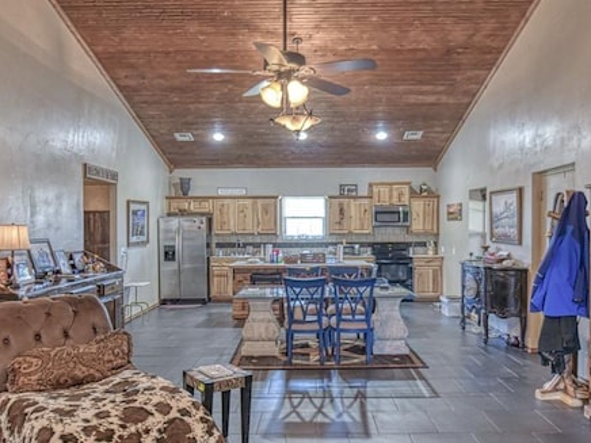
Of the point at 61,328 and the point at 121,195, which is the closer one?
the point at 61,328

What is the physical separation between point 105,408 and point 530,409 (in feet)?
10.9

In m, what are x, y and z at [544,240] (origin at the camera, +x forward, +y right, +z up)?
(5.64, 2.93, -0.22)

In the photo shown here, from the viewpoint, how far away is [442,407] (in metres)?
4.03

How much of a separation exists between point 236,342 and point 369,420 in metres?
2.78

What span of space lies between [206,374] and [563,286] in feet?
9.68

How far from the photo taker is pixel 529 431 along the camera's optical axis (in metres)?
3.57

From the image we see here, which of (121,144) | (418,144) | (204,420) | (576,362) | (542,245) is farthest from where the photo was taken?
(418,144)

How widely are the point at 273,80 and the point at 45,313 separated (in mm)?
2522

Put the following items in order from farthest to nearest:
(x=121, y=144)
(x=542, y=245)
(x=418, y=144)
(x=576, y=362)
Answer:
(x=418, y=144)
(x=121, y=144)
(x=542, y=245)
(x=576, y=362)

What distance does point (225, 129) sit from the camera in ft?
28.3

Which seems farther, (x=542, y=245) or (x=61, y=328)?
(x=542, y=245)

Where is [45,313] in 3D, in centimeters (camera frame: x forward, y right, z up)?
(336, -173, -64)

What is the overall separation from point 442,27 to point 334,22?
139 centimetres

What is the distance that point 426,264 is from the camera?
9403 mm

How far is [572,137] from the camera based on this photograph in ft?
15.4

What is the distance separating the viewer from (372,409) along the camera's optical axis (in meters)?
4.00

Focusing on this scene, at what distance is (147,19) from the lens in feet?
19.9

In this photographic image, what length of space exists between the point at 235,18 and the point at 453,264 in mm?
5690

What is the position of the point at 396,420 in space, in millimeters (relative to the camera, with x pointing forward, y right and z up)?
(3775, 796, -1568)

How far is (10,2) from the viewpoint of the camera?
16.2 feet

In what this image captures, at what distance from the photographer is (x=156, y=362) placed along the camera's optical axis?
5340 millimetres

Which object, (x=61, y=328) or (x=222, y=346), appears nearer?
(x=61, y=328)
